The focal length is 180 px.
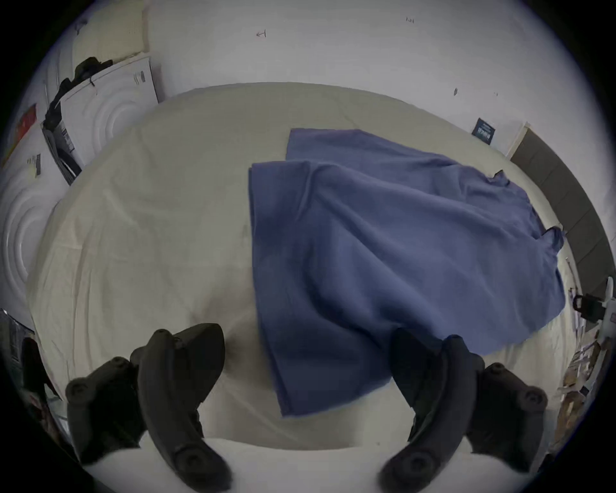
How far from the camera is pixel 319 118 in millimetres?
302

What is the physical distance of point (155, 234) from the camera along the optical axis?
5.75 inches

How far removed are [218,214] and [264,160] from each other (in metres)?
0.096

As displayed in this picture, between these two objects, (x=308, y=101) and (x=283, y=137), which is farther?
(x=308, y=101)

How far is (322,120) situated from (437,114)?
33.96 inches

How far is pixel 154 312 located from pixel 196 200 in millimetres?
121

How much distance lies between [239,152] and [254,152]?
2.3 cm

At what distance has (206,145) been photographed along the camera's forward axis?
9.20 inches

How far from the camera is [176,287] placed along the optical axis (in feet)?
0.402

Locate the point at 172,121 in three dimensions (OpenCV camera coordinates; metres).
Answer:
(-0.368, -0.340, 0.322)

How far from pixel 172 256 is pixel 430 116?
0.965 meters

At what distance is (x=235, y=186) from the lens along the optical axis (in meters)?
0.182

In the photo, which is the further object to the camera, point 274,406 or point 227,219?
point 227,219

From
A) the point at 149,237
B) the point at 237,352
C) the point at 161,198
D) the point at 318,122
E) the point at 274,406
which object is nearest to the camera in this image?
the point at 274,406

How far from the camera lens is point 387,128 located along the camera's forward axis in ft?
1.016

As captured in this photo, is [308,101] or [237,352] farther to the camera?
[308,101]

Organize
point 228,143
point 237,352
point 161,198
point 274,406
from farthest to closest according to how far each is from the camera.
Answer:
point 228,143 → point 161,198 → point 237,352 → point 274,406

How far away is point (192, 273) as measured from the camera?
0.426ft

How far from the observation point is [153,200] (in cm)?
17.0

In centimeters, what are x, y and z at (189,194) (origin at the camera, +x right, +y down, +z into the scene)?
(-13.8, -6.1, 17.5)

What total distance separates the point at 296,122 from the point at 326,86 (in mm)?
542

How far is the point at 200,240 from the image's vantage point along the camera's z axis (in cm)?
14.6

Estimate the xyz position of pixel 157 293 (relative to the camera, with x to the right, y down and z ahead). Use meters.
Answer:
(-0.129, 0.039, 0.117)
